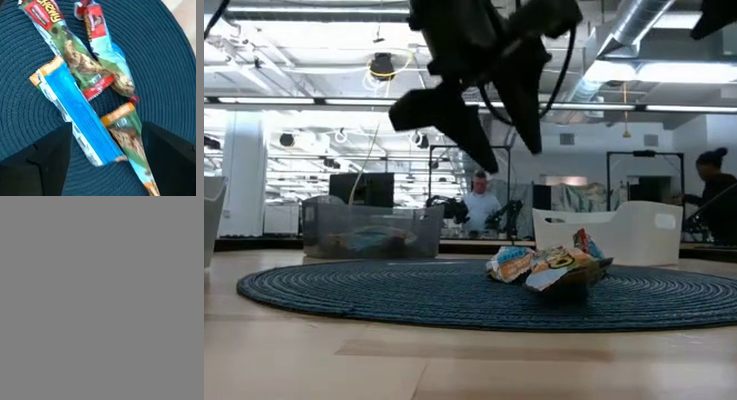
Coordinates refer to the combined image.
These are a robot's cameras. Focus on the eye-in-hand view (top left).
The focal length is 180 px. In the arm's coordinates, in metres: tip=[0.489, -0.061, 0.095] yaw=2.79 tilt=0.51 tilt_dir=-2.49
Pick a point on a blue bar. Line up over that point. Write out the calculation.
Blue bar: at (80, 116)
Going straight down, the gripper lands at: (82, 124)
Offset right in the image ≈ -0.001 m
Offset up in the image ≈ 0.007 m
Image right, in the arm's axes = (cos(yaw), sin(yaw)) = (cos(2.79), sin(2.79)) = (-0.939, 0.344)
Image up, in the arm's axes = (-sin(yaw), cos(yaw)) = (-0.344, -0.939)
Move = offset right × image right + offset up × image up = -0.001 × (-0.939, 0.344) + 0.007 × (-0.344, -0.939) = (-0.001, -0.007) m
Goal = tip + move = (0.489, -0.061) + (-0.001, -0.007) = (0.488, -0.068) m
Distance to move = √((-0.001)² + (-0.007)²) = 0.007 m
Lined up already (within 0.02 m)? 0.007 < 0.02, so yes
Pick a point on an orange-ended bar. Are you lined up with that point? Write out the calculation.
Orange-ended bar: at (130, 142)
Going straight down, the gripper lands at: (82, 124)
Offset right in the image ≈ 0.054 m
Offset up in the image ≈ -0.022 m
Image right, in the arm's axes = (cos(yaw), sin(yaw)) = (cos(2.79), sin(2.79)) = (-0.939, 0.344)
Image up, in the arm's axes = (-sin(yaw), cos(yaw)) = (-0.344, -0.939)
Move = offset right × image right + offset up × image up = 0.054 × (-0.939, 0.344) + (-0.022) × (-0.344, -0.939) = (-0.043, 0.039) m
Goal = tip + move = (0.489, -0.061) + (-0.043, 0.039) = (0.446, -0.022) m
Distance to move = √((-0.043)² + 0.039²) = 0.058 m
Lined up (within 0.02 m)? 0.058 ≥ 0.02, so no
